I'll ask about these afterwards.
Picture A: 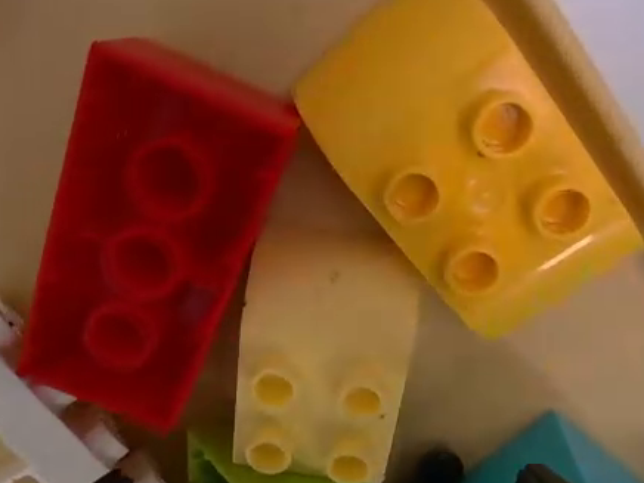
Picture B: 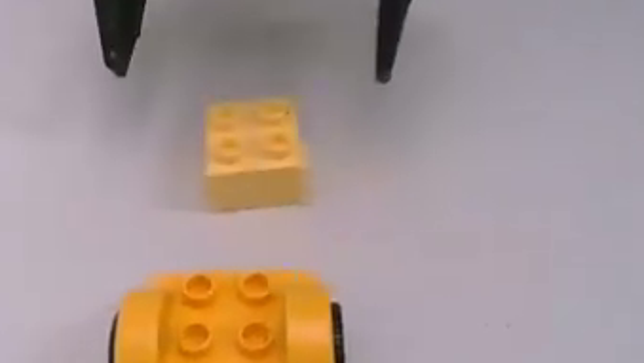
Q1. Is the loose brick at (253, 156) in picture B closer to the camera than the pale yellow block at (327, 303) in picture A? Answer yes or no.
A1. No

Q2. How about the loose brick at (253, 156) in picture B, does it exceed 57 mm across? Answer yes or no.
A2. No

